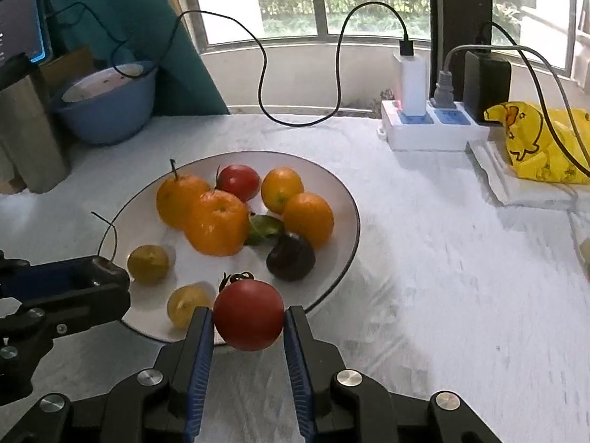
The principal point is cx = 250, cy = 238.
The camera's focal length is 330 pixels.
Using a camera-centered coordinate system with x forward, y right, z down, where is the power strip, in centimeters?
(26.8, 17.2, -9.9)
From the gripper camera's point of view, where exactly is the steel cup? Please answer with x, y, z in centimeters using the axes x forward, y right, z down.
(30.6, -25.6, -10.5)
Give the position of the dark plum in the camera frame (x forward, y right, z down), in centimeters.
(18.3, 2.4, 1.5)
